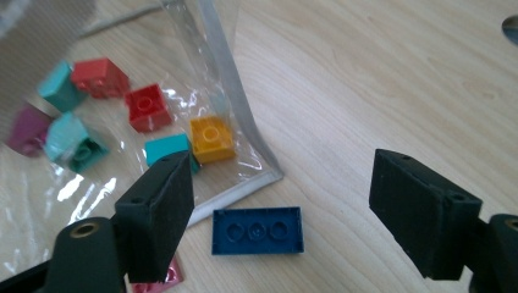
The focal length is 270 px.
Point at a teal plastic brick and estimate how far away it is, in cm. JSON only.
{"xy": [75, 148], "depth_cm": 20.2}
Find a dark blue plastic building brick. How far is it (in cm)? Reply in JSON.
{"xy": [252, 231], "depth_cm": 19.1}
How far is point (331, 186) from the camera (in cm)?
21.3
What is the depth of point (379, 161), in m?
0.092
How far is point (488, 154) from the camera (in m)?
0.219
